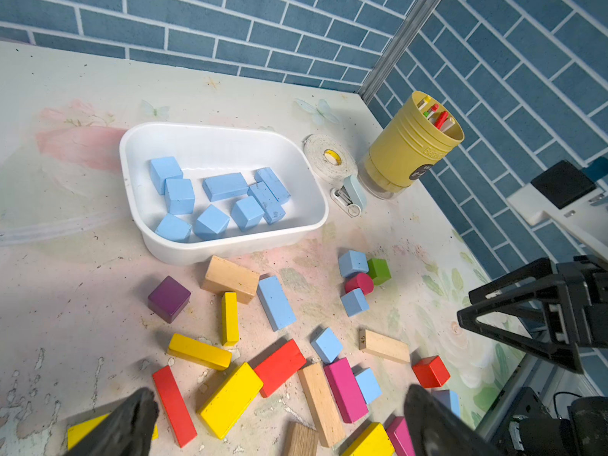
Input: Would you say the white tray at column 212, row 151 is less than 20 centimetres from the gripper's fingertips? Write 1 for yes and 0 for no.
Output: 0
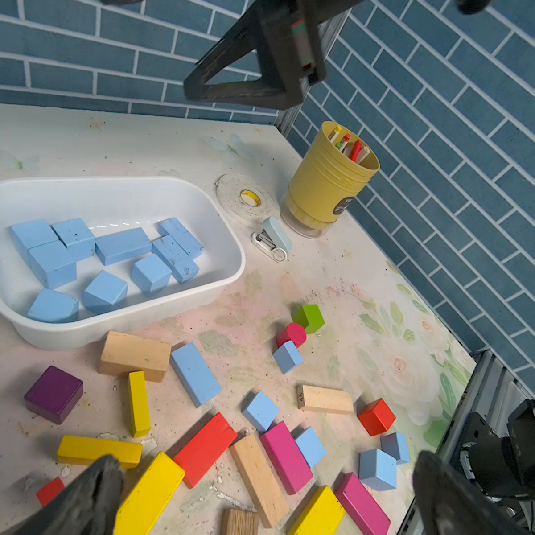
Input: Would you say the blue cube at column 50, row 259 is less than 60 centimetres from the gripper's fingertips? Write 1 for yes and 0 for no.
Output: 1
